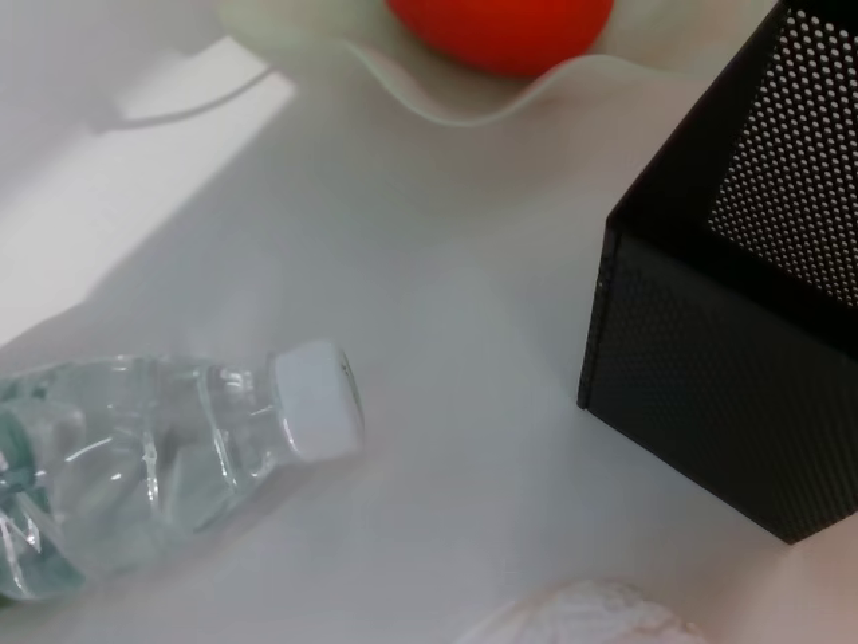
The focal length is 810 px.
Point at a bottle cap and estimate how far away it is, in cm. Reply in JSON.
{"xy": [311, 376], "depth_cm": 21.8}
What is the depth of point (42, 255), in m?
0.29
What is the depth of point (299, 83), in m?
0.31
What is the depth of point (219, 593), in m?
0.23
